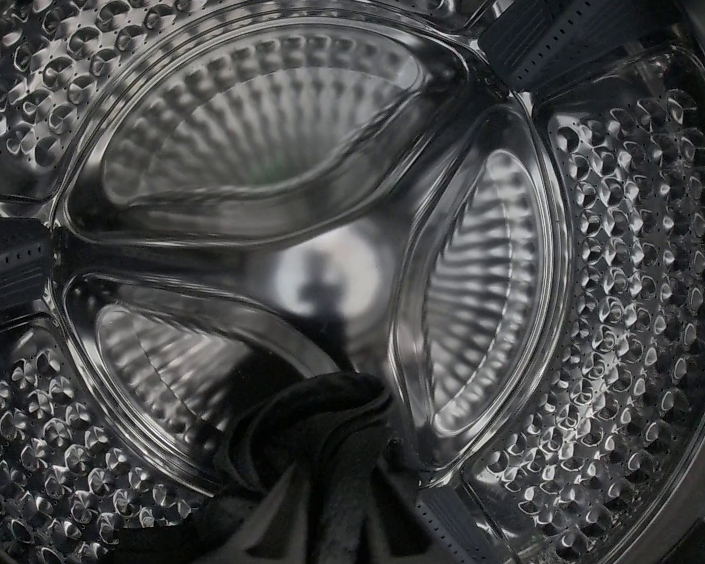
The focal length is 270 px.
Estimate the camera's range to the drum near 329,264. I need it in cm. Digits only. 18.0
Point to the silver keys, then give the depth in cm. No silver keys visible.
